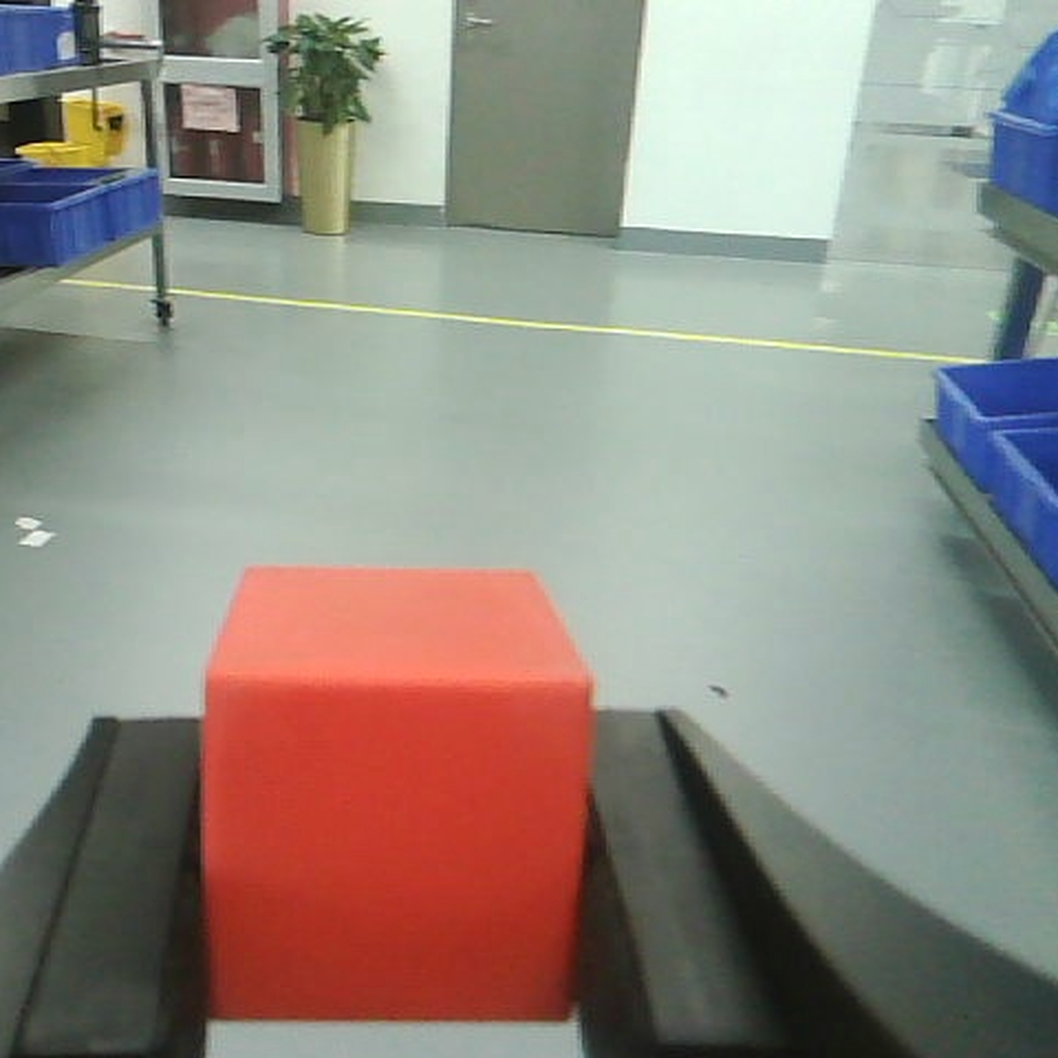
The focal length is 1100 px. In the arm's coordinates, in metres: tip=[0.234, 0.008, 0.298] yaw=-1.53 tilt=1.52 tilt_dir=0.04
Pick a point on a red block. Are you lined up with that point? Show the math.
Red block: pixel (397, 827)
Going straight down, the gripper lands at: (380, 767)
Error right in the picture ≈ 0.001 m
Error up in the picture ≈ -0.024 m
Picture right, in the arm's axes = (cos(yaw), sin(yaw)) = (cos(-1.53), sin(-1.53)) = (0.041, -0.999)
Picture up, in the arm's axes = (-sin(yaw), cos(yaw)) = (0.999, 0.041)
Move = error right × picture right + error up × picture up = 0.001 × (0.041, -0.999) + (-0.024) × (0.999, 0.041) = (-0.024, -0.002) m
Target = tip + move = (0.234, 0.008) + (-0.024, -0.002) = (0.210, 0.006) m
Distance to move = √((-0.024)² + (-0.002)²) = 0.024 m
Lined up (within 0.02 m)? 0.024 ≥ 0.02, so no
